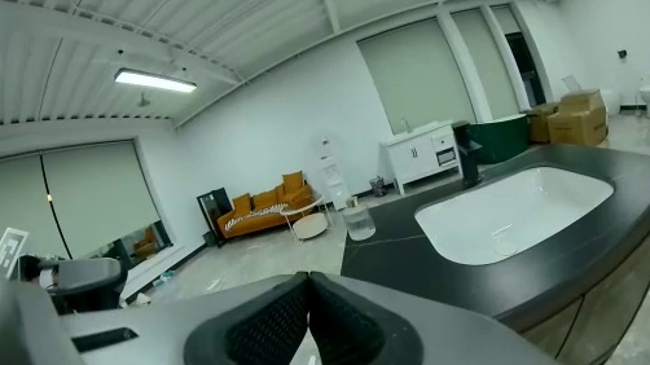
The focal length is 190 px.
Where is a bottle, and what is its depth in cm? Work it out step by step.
Location: (358, 221)
Endpoints: (350, 198), (365, 238)
Size in pixels = √((365 - 350)² + (238 - 198)²) = 43 px
Physical size ≈ 10.7 cm
Depth = focal length × physical size / size in pixels = 190 × 10.7 / 43 = 47.3 cm
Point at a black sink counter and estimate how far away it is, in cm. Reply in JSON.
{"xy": [403, 260], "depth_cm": 35.0}
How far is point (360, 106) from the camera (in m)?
3.069
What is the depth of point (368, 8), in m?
2.502
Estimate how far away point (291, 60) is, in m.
3.176
